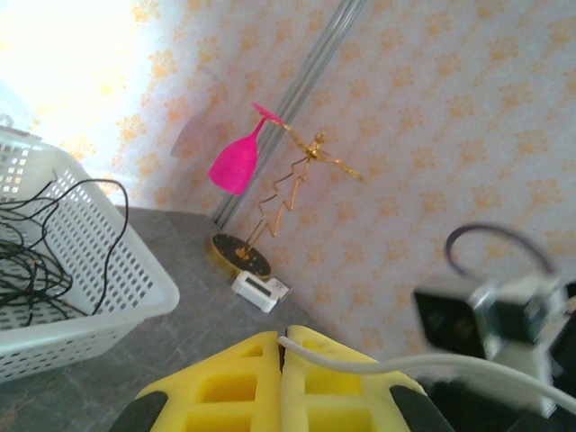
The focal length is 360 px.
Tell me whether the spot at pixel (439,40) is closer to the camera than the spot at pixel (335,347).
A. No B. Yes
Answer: A.
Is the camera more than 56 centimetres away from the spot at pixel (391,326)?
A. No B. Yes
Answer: B.
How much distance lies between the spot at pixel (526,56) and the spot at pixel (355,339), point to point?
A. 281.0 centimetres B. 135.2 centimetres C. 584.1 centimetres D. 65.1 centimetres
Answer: D.
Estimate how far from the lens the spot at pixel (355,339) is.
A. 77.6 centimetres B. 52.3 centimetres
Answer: A.
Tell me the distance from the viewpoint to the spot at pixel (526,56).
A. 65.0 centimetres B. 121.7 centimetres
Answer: A.
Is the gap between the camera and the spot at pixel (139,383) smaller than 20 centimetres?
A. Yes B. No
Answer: B.
